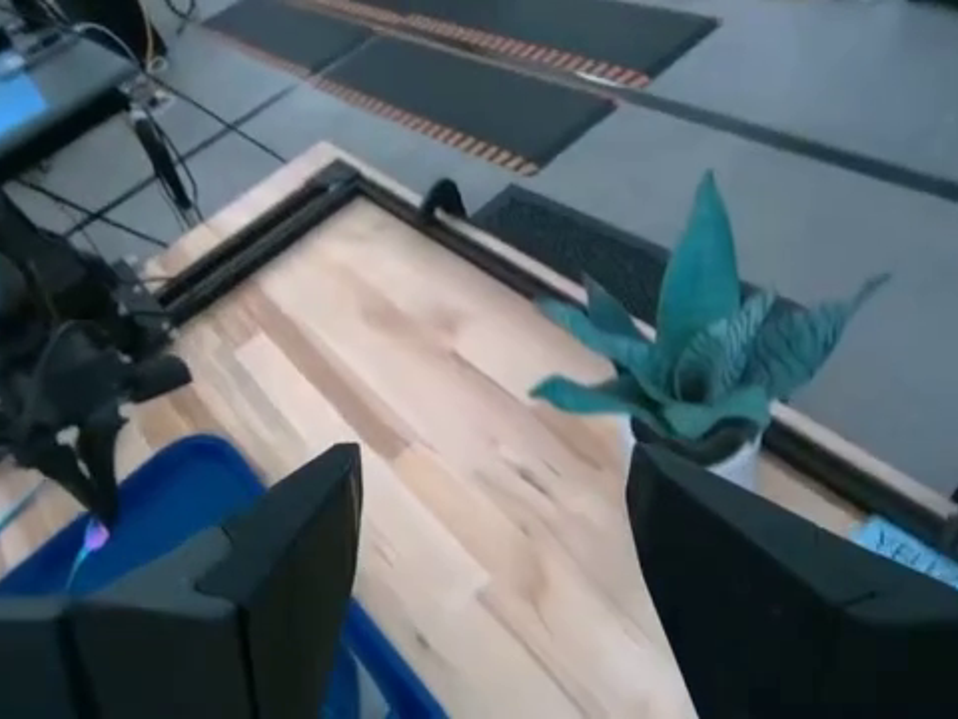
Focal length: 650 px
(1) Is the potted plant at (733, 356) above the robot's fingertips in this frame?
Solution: yes
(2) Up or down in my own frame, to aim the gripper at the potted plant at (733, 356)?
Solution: down
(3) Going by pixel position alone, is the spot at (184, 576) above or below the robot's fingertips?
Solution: below
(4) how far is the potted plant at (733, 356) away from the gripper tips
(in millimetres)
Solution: 333
